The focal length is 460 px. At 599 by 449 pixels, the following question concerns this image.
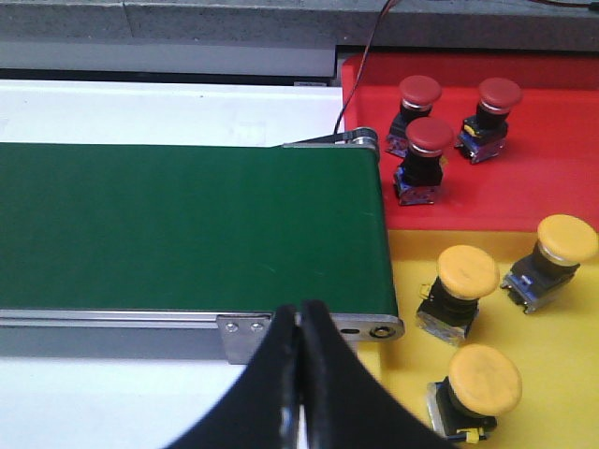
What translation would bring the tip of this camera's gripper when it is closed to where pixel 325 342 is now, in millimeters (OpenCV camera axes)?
(3, -6, -24)

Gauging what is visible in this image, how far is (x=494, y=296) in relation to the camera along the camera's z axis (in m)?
0.364

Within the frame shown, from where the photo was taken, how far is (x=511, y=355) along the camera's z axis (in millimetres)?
334

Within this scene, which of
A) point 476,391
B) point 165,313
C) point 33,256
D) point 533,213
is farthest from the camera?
point 533,213

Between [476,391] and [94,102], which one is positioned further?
[94,102]

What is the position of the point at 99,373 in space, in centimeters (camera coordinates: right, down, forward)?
(-13.9, 11.3, 32.7)

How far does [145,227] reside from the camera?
1.058ft

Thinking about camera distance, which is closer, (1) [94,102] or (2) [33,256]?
(2) [33,256]

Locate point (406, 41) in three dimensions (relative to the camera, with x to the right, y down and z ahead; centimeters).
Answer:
(11.6, -18.2, 49.1)

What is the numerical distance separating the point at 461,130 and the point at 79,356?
0.386m

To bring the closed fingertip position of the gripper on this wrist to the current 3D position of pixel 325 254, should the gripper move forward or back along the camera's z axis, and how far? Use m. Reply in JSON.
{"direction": "forward", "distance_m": 0.191}

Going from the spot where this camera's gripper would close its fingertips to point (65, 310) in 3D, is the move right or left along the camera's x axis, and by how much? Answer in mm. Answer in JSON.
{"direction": "left", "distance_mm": 144}

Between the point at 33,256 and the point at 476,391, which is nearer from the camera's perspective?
the point at 476,391

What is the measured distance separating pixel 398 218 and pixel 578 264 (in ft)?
0.421

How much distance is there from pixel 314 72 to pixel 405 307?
30.9 cm

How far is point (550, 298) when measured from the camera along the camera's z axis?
34.7 centimetres

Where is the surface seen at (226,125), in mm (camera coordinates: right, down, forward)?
(-76, -96, 500)

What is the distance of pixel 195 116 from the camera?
0.509 meters

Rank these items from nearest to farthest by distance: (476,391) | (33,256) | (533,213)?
(476,391) < (33,256) < (533,213)

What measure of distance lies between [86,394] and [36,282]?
0.282 feet

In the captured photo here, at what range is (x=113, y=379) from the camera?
32.5cm

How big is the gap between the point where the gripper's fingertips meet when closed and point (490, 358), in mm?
177

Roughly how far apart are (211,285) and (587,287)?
0.969 feet

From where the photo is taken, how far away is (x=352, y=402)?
7.2 cm

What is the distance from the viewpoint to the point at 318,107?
52.1 centimetres

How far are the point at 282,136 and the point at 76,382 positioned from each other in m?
0.294

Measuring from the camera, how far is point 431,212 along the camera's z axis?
1.370ft
